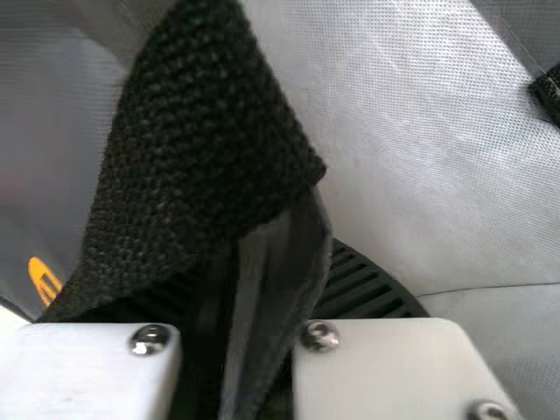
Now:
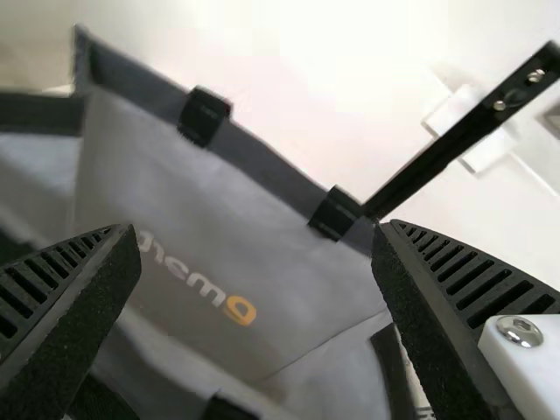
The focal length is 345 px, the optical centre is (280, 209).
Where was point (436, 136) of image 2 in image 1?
out of view
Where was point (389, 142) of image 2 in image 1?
out of view
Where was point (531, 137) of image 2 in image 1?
out of view
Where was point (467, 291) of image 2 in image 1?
on the gripper
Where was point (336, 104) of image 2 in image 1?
out of view
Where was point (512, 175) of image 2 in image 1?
out of view
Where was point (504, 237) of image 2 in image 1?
out of view
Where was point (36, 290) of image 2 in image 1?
on the gripper
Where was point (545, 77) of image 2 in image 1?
out of view
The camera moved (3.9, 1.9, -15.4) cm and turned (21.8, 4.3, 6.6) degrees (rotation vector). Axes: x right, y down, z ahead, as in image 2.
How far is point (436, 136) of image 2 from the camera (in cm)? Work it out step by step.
Same point in image 1: out of view, so can't triangulate
Depth ≈ 48.2 cm
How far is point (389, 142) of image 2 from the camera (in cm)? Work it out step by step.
Same point in image 1: out of view, so can't triangulate
Depth ≈ 53.3 cm
